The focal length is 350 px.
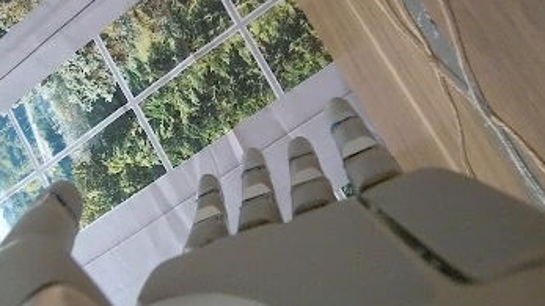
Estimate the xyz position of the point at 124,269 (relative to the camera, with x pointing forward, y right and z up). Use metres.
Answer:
(0.527, -0.236, -0.172)

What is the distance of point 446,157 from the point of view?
37.6cm

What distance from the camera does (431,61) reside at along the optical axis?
0.936 ft

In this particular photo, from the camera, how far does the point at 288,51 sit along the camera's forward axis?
1.736 ft

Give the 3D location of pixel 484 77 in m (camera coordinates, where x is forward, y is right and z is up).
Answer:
(0.249, 0.124, 0.043)

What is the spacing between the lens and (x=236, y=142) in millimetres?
532

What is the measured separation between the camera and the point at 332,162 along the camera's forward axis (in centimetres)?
54.3

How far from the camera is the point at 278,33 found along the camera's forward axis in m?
0.526

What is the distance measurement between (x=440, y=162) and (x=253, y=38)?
282mm

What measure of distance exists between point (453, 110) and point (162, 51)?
15.06 inches

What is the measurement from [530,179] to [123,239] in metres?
0.484

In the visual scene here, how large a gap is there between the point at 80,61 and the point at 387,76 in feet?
1.442

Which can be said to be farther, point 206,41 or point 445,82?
point 206,41

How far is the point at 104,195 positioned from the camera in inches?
20.51

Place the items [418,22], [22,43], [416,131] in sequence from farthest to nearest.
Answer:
[22,43] → [416,131] → [418,22]

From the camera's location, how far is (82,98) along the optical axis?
0.511m

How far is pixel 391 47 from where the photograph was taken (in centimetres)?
33.7

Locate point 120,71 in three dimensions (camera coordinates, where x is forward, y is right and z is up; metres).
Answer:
(0.511, -0.240, 0.119)

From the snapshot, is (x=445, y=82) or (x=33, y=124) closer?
(x=445, y=82)

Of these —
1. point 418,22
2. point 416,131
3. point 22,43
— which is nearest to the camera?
point 418,22

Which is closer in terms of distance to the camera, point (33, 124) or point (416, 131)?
point (416, 131)

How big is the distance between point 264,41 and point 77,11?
303 millimetres

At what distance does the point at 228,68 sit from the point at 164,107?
4.48 inches
